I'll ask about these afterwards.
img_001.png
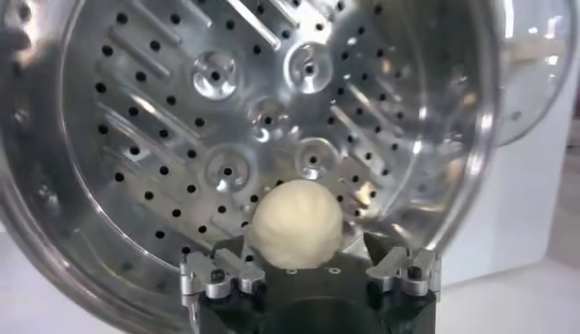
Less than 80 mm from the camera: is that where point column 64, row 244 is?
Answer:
no
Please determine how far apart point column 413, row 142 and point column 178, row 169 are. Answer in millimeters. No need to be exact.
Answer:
198
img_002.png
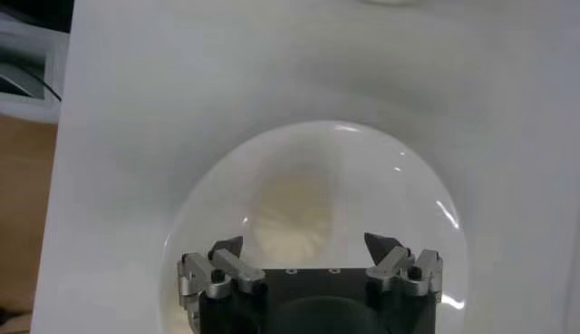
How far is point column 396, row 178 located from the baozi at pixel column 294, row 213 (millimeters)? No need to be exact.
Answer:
113
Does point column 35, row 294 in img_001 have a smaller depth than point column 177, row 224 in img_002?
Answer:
no
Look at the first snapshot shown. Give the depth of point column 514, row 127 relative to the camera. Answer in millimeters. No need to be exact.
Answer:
490
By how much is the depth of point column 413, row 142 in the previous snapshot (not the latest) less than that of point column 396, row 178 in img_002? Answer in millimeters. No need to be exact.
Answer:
52
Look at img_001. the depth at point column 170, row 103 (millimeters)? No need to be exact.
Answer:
217
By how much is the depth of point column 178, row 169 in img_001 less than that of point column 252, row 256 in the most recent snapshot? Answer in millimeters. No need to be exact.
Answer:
69
